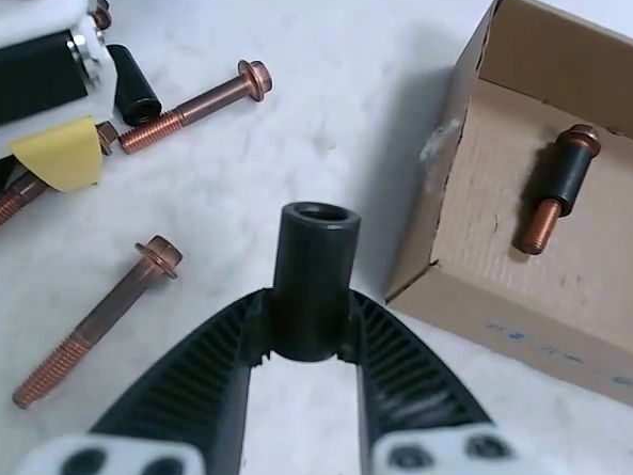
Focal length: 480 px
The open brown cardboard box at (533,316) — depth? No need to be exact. Looks like 6 in.
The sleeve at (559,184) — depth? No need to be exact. Looks like 9 in.
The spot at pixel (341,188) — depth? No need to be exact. Looks like 9 in.
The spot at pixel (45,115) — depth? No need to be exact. Looks like 6 in.
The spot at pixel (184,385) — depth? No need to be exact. Looks like 4 in.
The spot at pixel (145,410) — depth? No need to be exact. Looks like 3 in.
